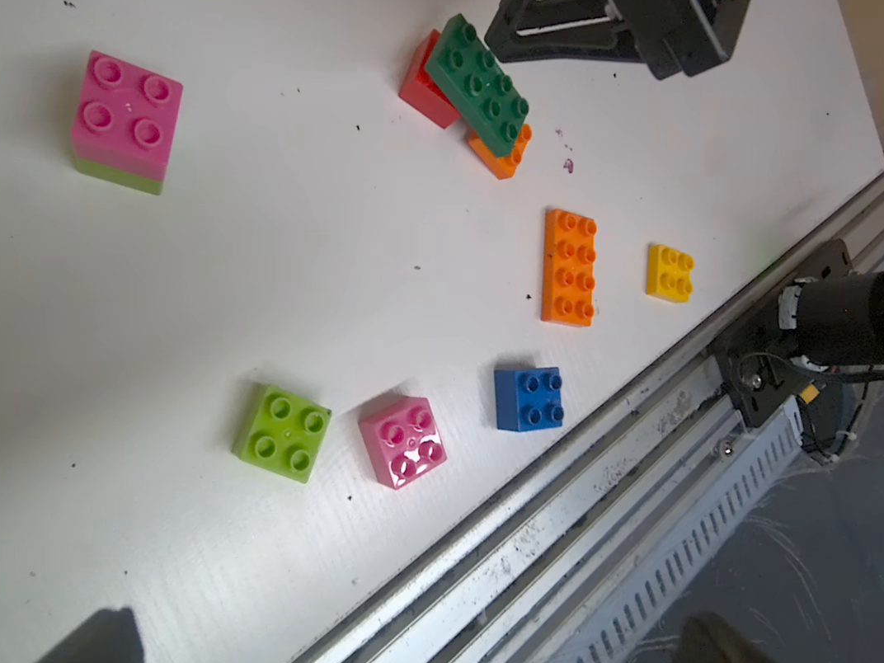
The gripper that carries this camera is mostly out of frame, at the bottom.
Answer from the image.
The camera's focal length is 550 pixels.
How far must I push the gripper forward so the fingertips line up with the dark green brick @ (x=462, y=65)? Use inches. 9.6 in
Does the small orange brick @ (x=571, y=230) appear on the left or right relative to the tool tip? right
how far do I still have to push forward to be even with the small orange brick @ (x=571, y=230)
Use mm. 256 mm
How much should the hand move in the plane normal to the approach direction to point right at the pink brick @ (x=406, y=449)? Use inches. right: 0.1 in / down: 3.1 in
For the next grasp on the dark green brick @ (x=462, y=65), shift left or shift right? right
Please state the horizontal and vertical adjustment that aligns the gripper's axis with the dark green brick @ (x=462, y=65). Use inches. right: 1.2 in / up: 2.9 in
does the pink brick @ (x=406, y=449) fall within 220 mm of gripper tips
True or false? true
